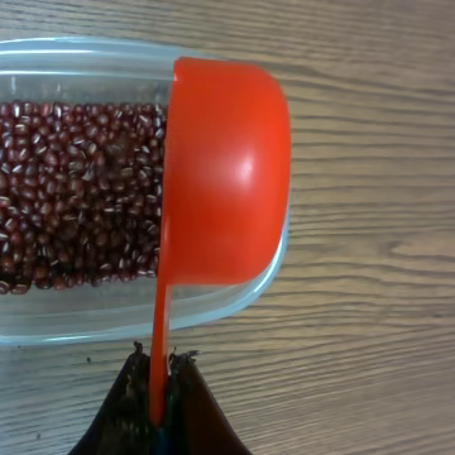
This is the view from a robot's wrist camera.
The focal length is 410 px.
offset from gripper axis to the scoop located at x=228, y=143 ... 1.3 centimeters right; 4.9 centimeters up
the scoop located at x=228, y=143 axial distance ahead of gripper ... 2.2 centimeters
